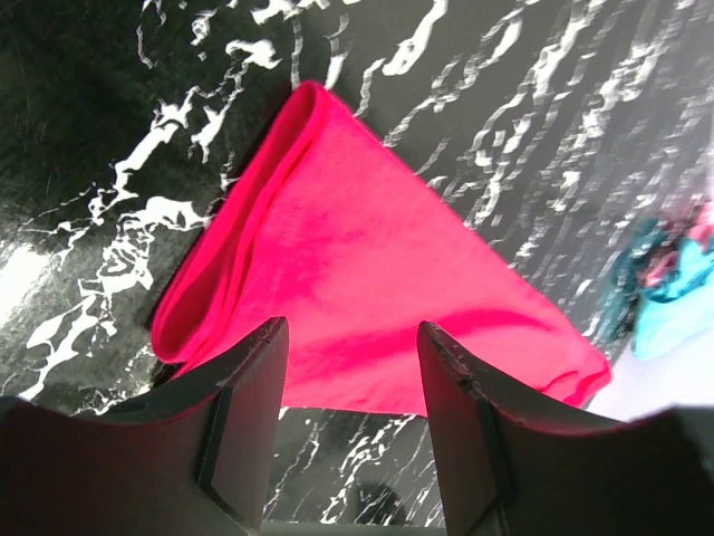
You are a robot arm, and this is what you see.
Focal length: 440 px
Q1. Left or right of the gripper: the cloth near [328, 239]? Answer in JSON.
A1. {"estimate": "left"}

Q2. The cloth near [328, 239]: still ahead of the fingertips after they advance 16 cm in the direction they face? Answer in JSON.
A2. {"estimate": false}

